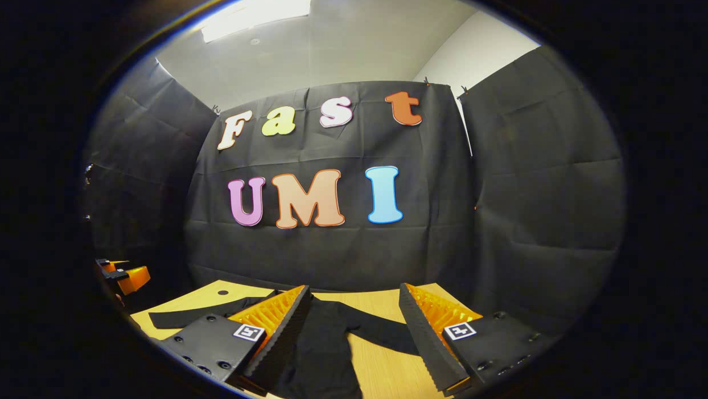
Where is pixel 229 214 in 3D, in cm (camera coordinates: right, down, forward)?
(-73.6, 8.0, 92.7)

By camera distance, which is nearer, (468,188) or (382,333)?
(382,333)

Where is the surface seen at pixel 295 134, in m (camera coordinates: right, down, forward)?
(-0.329, -0.432, 0.986)

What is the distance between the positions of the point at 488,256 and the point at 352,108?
1183mm

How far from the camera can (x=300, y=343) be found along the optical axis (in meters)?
0.331

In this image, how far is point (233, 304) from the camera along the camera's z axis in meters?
0.486

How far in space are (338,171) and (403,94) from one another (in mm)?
714

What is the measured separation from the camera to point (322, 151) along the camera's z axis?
0.949 metres

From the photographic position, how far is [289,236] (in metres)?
0.878

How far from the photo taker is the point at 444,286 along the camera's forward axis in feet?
2.551

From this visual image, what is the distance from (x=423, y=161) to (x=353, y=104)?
0.557 metres

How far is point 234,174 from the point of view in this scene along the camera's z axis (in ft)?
3.194

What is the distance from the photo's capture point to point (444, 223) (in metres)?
0.832

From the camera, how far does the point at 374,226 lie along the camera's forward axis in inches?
33.63

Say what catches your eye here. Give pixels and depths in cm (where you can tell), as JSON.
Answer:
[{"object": "sleeve", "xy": [185, 317]}, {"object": "table", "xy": [384, 371]}, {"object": "garment", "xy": [324, 348], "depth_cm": 31.8}]

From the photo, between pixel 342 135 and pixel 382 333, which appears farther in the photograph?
pixel 342 135

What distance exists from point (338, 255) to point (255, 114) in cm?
116.1

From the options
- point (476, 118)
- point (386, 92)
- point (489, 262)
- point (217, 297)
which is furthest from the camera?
point (386, 92)
